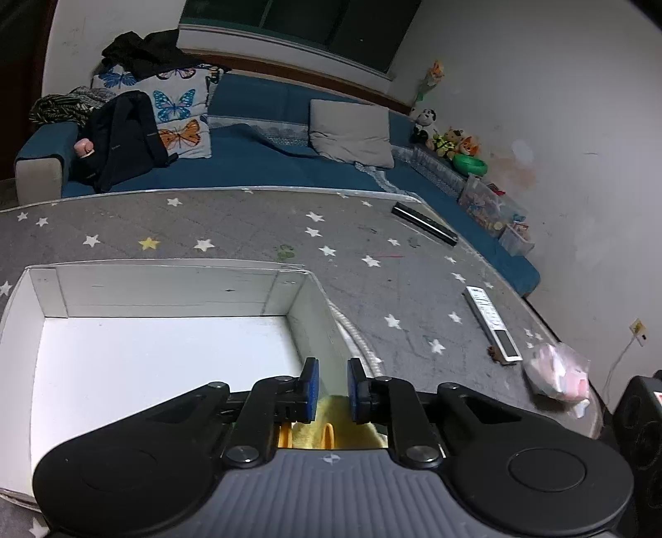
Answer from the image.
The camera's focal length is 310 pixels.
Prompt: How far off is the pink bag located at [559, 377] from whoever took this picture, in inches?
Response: 13.9

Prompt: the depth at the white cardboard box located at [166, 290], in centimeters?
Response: 25.1

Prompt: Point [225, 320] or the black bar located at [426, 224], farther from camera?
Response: black bar located at [426, 224]

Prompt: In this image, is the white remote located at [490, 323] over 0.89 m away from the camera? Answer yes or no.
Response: No

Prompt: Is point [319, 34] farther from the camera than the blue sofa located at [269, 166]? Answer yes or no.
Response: Yes

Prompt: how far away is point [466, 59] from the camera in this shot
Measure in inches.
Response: 71.1

